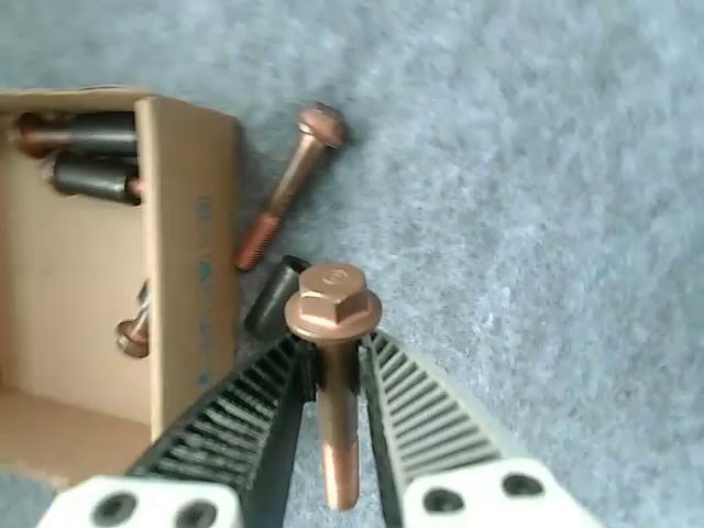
The camera sees the spare sleeve @ column 272, row 295 at a depth of 196 mm.
From the lens, the cardboard box @ column 182, row 252 is about 177 mm away.
The loose bolt @ column 288, row 186 lies at roughly 192 mm from the camera.
Seen from the camera, of the surface at column 190, row 460 and the grey carpet @ column 528, row 186 the further one is the grey carpet @ column 528, row 186.
The camera depth at the surface at column 116, row 103 is 186 mm.
The camera depth at the surface at column 682, row 297 is 164 mm.
